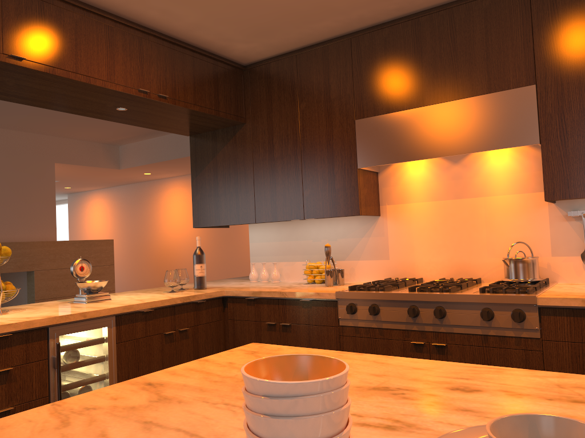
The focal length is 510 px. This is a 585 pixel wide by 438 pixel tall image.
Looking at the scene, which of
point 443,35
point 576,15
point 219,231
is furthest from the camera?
point 219,231

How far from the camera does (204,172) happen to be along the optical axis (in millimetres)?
4074

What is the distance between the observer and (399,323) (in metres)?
2.74

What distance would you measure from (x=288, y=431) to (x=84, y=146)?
8363 mm

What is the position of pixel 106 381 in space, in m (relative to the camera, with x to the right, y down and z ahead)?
(-0.99, 0.87, 2.71)

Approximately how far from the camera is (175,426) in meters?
0.87

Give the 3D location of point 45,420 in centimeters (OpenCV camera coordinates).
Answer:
(-46, 37, 94)

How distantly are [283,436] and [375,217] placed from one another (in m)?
3.03

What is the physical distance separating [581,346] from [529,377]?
1448 mm

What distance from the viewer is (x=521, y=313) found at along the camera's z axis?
7.75 ft

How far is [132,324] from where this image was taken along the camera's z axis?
286 cm

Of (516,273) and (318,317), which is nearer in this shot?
(516,273)

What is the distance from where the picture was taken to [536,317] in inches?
92.4

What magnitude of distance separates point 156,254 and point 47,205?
2.91m

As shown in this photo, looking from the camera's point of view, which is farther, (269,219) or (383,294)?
(269,219)

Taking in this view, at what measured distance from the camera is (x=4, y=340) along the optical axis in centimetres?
229

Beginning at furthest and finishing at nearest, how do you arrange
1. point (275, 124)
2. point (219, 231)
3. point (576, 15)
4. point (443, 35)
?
1. point (219, 231)
2. point (275, 124)
3. point (443, 35)
4. point (576, 15)

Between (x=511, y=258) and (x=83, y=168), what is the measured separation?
24.0 feet

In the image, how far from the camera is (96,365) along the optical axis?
267 cm

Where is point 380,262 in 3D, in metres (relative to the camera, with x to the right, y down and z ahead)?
(0.61, 0.30, 3.52)

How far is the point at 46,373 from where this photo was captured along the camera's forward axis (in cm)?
244

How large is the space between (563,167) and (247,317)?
2.07 m

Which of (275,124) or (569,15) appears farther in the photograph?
(275,124)
